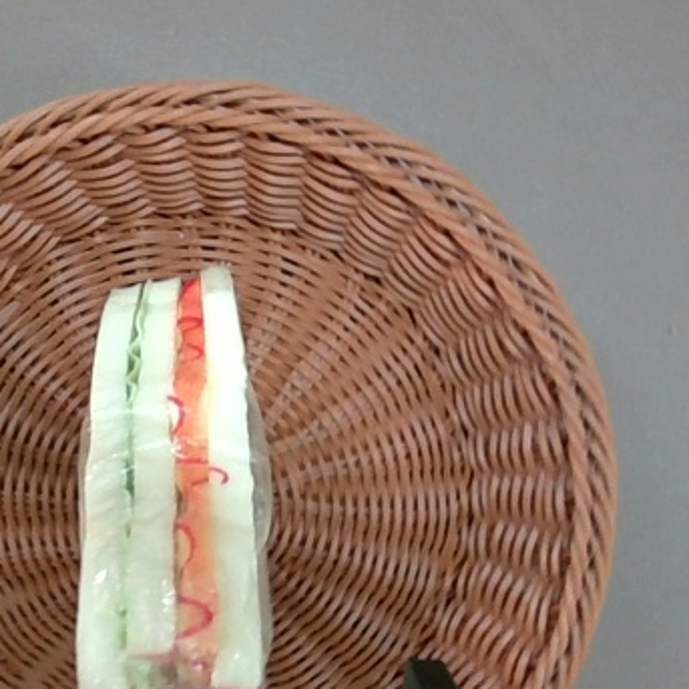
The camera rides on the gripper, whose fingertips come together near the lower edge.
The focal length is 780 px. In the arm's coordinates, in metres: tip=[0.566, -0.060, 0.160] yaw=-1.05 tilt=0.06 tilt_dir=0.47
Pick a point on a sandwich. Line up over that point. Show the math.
Sandwich: pixel (175, 513)
Where the gripper would land: (190, 610)
Gap right in the image ~ -0.005 m
Gap up in the image ~ 0.021 m
Image right, in the arm's axes = (cos(yaw), sin(yaw)) = (cos(-1.05), sin(-1.05)) = (0.498, -0.867)
Image up, in the arm's axes = (-sin(yaw), cos(yaw)) = (0.867, 0.498)
Move = gap right * image right + gap up * image up = -0.005 * (0.498, -0.867) + 0.021 * (0.867, 0.498) = (0.016, 0.015) m
New position = tip + move = (0.566, -0.060) + (0.016, 0.015) = (0.582, -0.045) m
Distance to move = sqrt(0.016**2 + 0.015**2) = 0.022 m
Lined up before the move (within 0.02 m)? 0.022 >= 0.02, so no
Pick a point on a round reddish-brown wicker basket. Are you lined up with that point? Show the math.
Round reddish-brown wicker basket: pixel (434, 434)
Where the gripper would land: (190, 610)
Gap right in the image ~ 0.090 m
Gap up in the image ~ 0.032 m
Image right, in the arm's axes = (cos(yaw), sin(yaw)) = (cos(-1.05), sin(-1.05)) = (0.498, -0.867)
Image up, in the arm's axes = (-sin(yaw), cos(yaw)) = (0.867, 0.498)
Move = gap right * image right + gap up * image up = 0.090 * (0.498, -0.867) + 0.032 * (0.867, 0.498) = (0.073, -0.062) m
New position = tip + move = (0.566, -0.060) + (0.073, -0.062) = (0.639, -0.122) m
Distance to move = sqrt(0.073**2 + (-0.062)**2) = 0.096 m
Lined up (within 0.02 m)? 0.096 >= 0.02, so no
